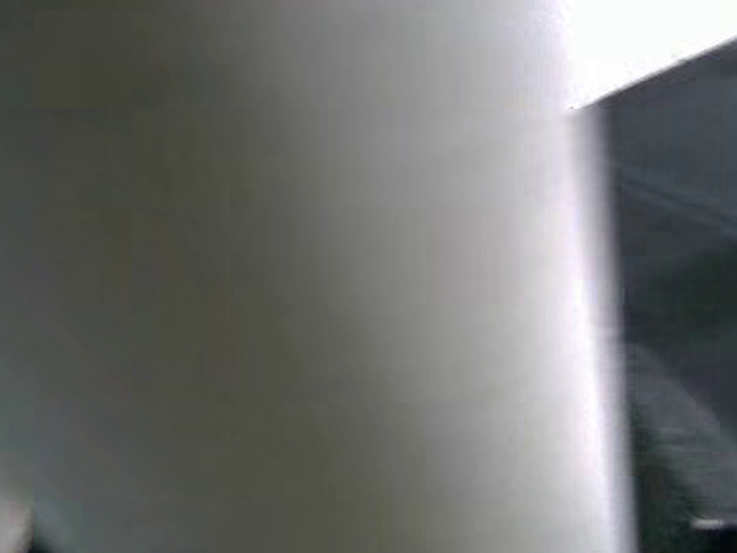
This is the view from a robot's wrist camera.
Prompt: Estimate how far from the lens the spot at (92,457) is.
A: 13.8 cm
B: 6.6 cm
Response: B: 6.6 cm

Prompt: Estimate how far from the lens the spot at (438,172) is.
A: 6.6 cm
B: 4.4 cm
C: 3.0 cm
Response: A: 6.6 cm

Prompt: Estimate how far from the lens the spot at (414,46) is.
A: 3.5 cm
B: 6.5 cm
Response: B: 6.5 cm

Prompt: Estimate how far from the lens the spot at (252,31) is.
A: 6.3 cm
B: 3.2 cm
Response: A: 6.3 cm

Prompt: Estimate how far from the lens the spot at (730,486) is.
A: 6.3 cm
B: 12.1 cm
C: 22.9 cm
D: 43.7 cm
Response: A: 6.3 cm

